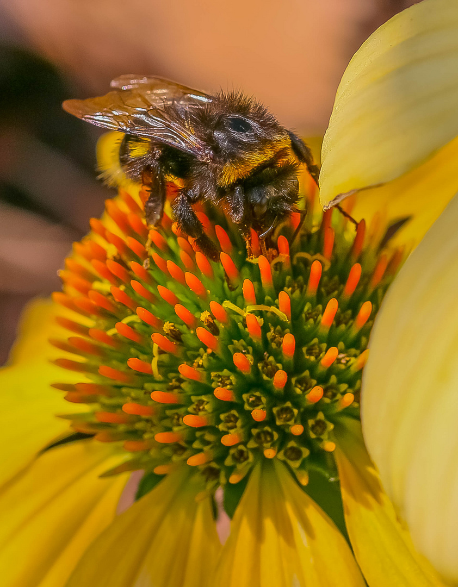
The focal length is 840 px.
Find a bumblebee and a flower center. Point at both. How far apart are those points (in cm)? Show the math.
Bumblebee: at (202, 153), depth ≈ 6.9 cm
Flower center: at (219, 339), depth ≈ 7.0 cm
Gap in the image plane ≈ 1.6 cm
Depth gap = 7.0 - 6.9 = 0.1 cm
Distance = sqrt(gap in the image plane^2 + depth gap^2) = sqrt(1.6^2 + 0.1^2) = 1.6 cm
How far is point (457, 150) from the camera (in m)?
0.080
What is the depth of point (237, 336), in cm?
7.0
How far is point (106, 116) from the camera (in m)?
0.075
